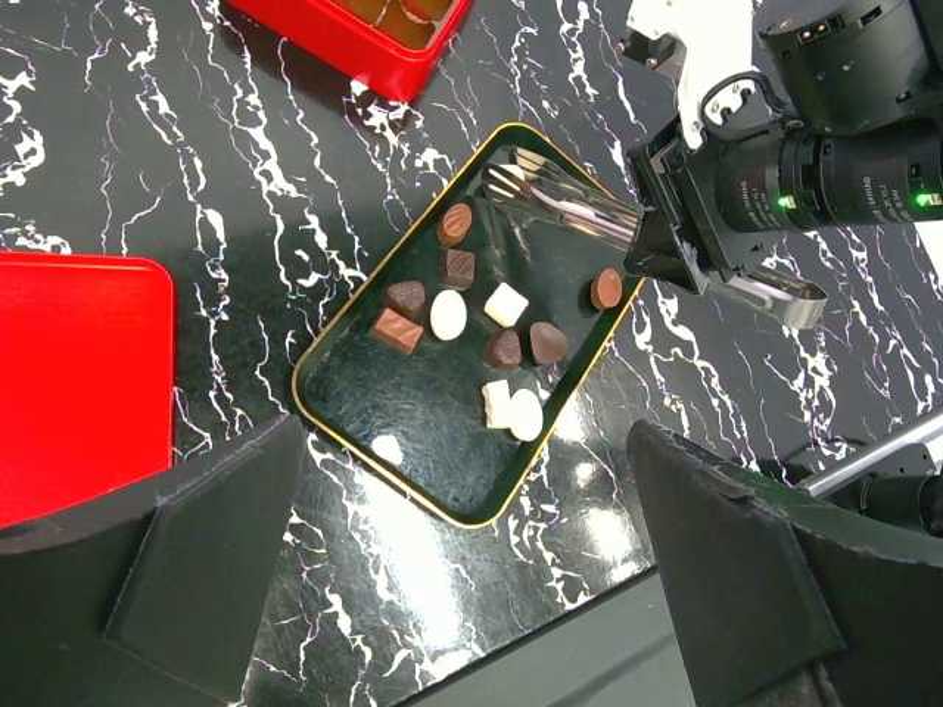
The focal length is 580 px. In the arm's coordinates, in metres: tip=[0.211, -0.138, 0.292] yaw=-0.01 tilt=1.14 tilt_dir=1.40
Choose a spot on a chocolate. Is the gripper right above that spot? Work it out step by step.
Chocolate: at (394, 330)
Going straight down, the gripper lands at: (339, 477)
Error right in the image: about 0.030 m
Error up in the image: about 0.107 m
Image right, in the arm's axes = (cos(yaw), sin(yaw)) = (cos(-0.01), sin(-0.01)) = (1.000, -0.010)
Image up, in the arm's axes = (-sin(yaw), cos(yaw)) = (0.010, 1.000)
Move = error right * image right + error up * image up = 0.030 * (1.000, -0.010) + 0.107 * (0.010, 1.000) = (0.031, 0.107) m
Goal = tip + move = (0.211, -0.138) + (0.031, 0.107) = (0.242, -0.031) m
Distance to move = sqrt(0.031^2 + 0.107^2) = 0.111 m
Lined up (within 0.02 m)? 0.111 >= 0.02, so no
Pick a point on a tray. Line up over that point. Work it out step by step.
Tray: at (407, 413)
Going straight down, the gripper lands at: (339, 477)
Error right in the image: about 0.046 m
Error up in the image: about 0.049 m
Image right, in the arm's axes = (cos(yaw), sin(yaw)) = (cos(-0.01), sin(-0.01)) = (1.000, -0.010)
Image up, in the arm's axes = (-sin(yaw), cos(yaw)) = (0.010, 1.000)
Move = error right * image right + error up * image up = 0.046 * (1.000, -0.010) + 0.049 * (0.010, 1.000) = (0.046, 0.049) m
Goal = tip + move = (0.211, -0.138) + (0.046, 0.049) = (0.257, -0.089) m
Distance to move = sqrt(0.046^2 + 0.049^2) = 0.067 m
Lined up already (within 0.02 m)? 0.067 >= 0.02, so no
